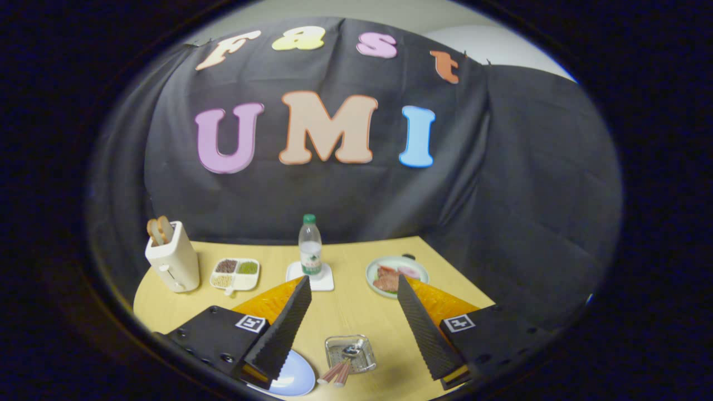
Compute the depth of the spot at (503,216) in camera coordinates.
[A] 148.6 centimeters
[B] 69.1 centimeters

B

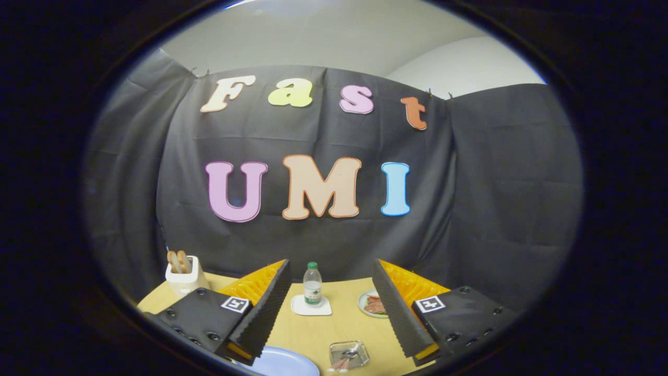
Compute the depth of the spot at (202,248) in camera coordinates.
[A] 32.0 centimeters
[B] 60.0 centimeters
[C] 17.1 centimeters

B

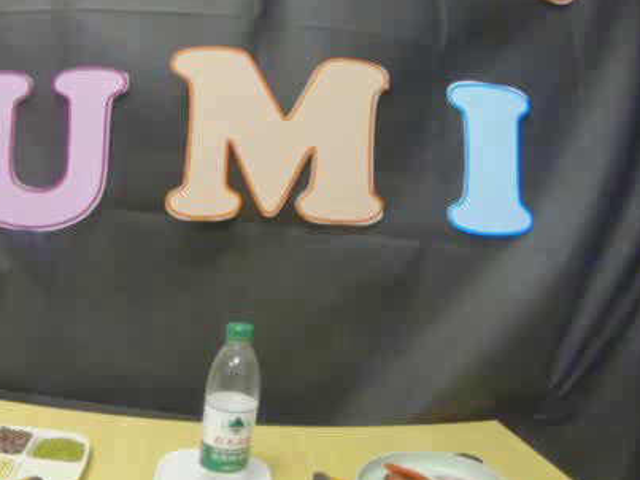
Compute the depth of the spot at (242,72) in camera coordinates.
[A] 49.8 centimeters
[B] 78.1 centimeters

B

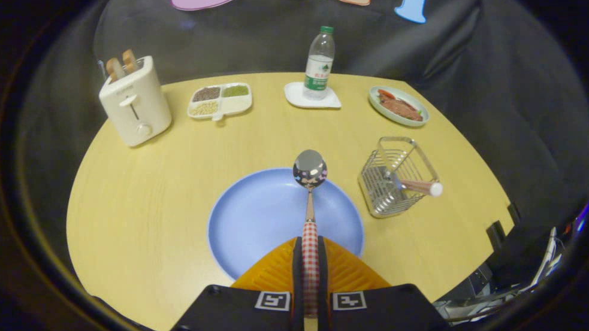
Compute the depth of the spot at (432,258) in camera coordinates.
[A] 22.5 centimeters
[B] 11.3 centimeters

A

